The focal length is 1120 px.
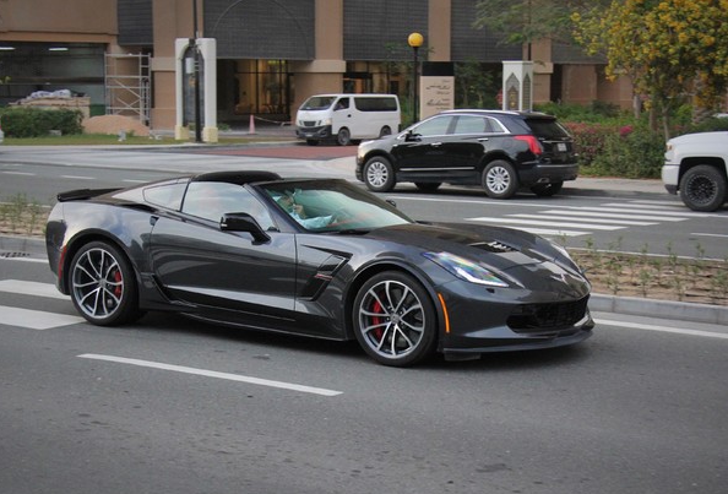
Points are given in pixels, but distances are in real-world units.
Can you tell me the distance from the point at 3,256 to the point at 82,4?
42478mm

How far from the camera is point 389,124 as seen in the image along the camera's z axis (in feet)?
147

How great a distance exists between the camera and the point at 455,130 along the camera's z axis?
22.4 metres

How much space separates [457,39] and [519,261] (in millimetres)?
52745

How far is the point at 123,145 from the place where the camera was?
3907cm

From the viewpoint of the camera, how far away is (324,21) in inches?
2167

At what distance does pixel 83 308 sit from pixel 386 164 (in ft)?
46.5

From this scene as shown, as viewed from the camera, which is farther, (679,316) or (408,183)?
(408,183)

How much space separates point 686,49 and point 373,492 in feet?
67.0

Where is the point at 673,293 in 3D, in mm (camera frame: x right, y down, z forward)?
(2863, 431, 10411)

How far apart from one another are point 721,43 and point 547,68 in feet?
126

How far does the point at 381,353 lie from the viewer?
7.97 metres

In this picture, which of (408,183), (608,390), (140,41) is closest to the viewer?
(608,390)

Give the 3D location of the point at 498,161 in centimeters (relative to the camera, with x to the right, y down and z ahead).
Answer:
(259, -166, 2172)

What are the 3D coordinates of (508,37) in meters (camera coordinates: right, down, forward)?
(6.04, -8.79, 47.16)

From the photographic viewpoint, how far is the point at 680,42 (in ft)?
77.3

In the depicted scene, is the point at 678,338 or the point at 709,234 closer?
the point at 678,338

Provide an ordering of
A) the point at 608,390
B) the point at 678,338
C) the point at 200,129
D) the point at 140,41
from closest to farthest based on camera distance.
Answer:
the point at 608,390, the point at 678,338, the point at 200,129, the point at 140,41

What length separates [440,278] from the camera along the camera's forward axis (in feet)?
25.5

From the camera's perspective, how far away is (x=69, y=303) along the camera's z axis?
1043 centimetres

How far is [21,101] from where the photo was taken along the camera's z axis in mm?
49928

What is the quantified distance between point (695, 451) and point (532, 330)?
1.94 meters

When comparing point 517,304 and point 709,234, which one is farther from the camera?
point 709,234
